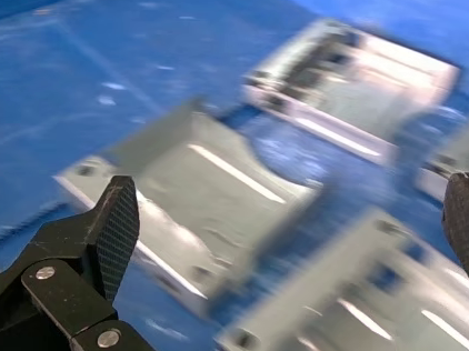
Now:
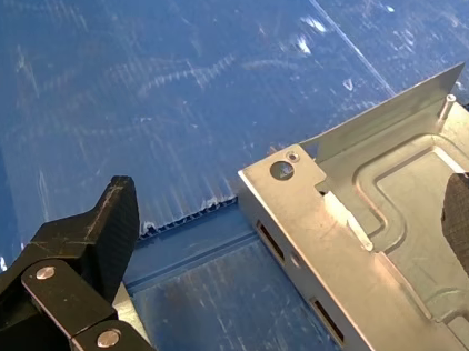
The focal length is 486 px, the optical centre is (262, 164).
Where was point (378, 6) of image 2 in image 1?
[159, 67]
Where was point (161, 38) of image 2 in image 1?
[1, 112]
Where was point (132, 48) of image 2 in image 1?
out of view
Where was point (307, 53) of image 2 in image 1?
[110, 106]
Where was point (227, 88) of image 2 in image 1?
[54, 136]
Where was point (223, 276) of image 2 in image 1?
hidden
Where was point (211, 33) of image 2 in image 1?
[39, 103]
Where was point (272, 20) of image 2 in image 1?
[84, 88]
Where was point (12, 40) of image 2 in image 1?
out of view
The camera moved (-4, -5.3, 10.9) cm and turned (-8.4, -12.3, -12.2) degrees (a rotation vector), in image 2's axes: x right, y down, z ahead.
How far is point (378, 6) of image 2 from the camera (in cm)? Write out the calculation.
Match in image 1: (159, 67)
Lens distortion: small
Corrected for the turn = (159, 67) rotated by (8.4, 12.3, 12.2) degrees = (293, -16)
Disparity in x = 293 - 378 = -85 px
Pixels from centre = 293 - 262 = 31 px
Depth = (focal length × move right - pixels from centre × move ahead) / disparity = (486 × (-4) - 31 × 10.9) / (-85) = (-1944 - 337.9) / (-85) = -2281.9 / (-85) = 26.8 cm
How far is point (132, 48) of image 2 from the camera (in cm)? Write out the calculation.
Match in image 1: out of view, so can't triangulate
Depth by eye ≈ 24.0 cm
